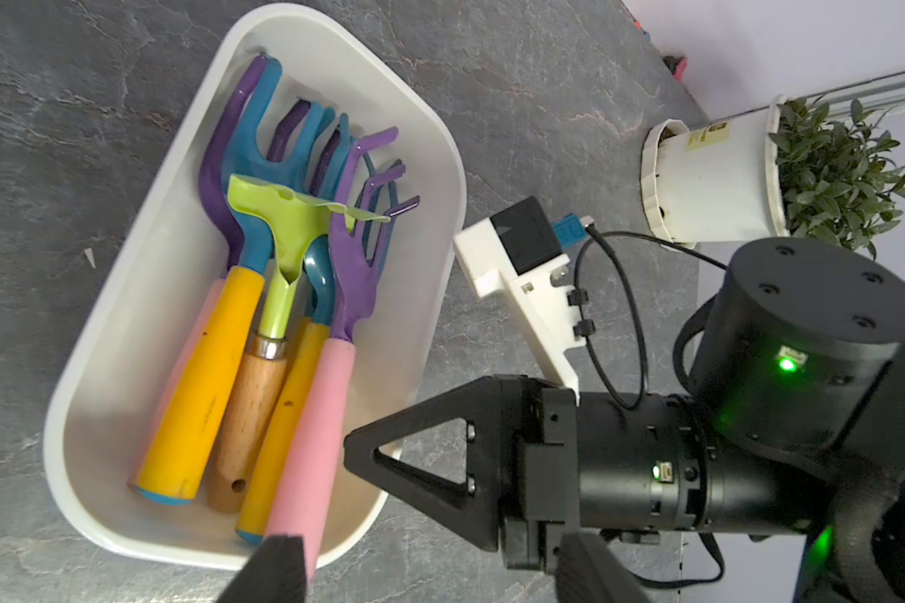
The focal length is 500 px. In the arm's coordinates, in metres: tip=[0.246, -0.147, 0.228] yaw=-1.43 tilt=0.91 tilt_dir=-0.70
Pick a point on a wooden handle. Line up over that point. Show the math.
Wooden handle: at (260, 373)
Going straight down, the gripper lands at: (423, 560)
Error right in the image: about 0.049 m (measured parallel to the ground, though from here the point appears left of the landing spot)
Error up in the image: about 0.019 m
Image right, in the arm's axes = (cos(yaw), sin(yaw)) = (cos(-1.43), sin(-1.43)) = (0.140, -0.990)
Image up, in the arm's axes = (-sin(yaw), cos(yaw)) = (0.990, 0.140)
Move = error right * image right + error up * image up = 0.049 * (0.140, -0.990) + 0.019 * (0.990, 0.140) = (0.026, -0.046) m
Target = tip + move = (0.246, -0.147) + (0.026, -0.046) = (0.272, -0.193) m
Distance to move = sqrt(0.026^2 + (-0.046)^2) = 0.053 m
Lined up to begin with (within 0.02 m)? 0.053 >= 0.02, so no
